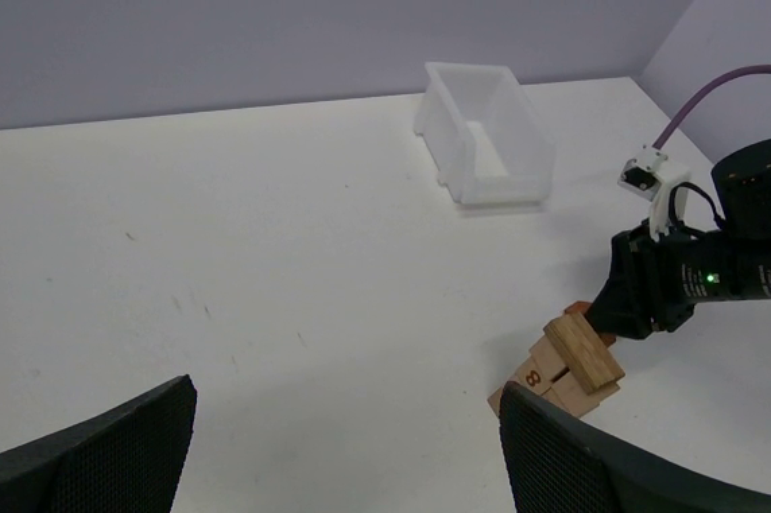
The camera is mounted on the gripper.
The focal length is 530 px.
lateral gap from the fingertips to the block at [589, 361] - right 16.7 centimetres
the block at [589, 361] offset from fingertips along pointing direction - 14.3 centimetres
